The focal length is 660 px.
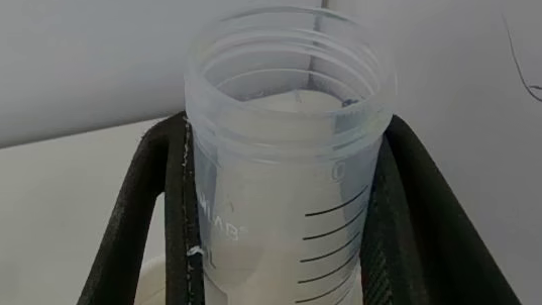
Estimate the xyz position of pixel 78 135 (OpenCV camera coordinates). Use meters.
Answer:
(-0.092, -0.008, 0.305)

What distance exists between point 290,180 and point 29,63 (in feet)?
0.70

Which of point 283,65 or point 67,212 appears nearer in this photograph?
point 283,65

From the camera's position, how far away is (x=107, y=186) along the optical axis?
28.4 cm

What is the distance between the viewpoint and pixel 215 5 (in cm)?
29.5

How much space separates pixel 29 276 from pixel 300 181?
0.599ft

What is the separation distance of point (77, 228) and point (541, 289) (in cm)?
17.5

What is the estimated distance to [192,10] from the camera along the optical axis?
293mm

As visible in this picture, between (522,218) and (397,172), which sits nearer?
(397,172)

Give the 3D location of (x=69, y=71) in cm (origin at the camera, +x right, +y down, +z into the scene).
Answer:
(-9.3, -3.7, 29.4)

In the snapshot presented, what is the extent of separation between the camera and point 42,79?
0.29 metres

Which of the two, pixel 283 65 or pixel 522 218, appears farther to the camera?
pixel 522 218

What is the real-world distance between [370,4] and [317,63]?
0.519 ft

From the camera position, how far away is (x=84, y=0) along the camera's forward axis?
270 mm

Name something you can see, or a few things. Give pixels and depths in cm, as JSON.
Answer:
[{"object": "empty test tube", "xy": [290, 192], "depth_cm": 10.7}]

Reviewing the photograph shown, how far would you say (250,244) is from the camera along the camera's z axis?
11.4 centimetres

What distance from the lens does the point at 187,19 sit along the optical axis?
0.30m

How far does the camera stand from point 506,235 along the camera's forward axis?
0.22m
